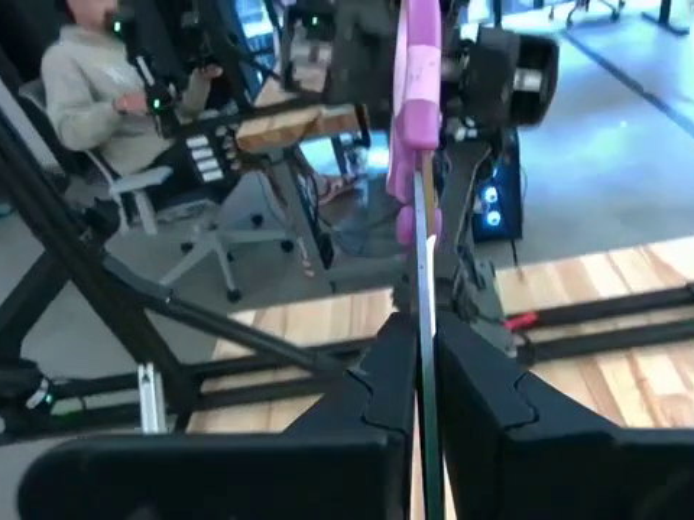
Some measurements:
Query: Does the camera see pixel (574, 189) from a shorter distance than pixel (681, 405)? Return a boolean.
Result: False
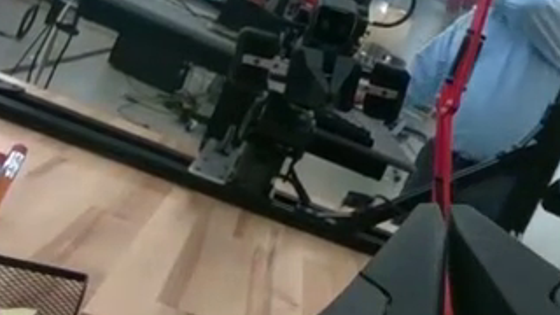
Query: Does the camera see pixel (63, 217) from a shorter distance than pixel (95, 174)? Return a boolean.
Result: True
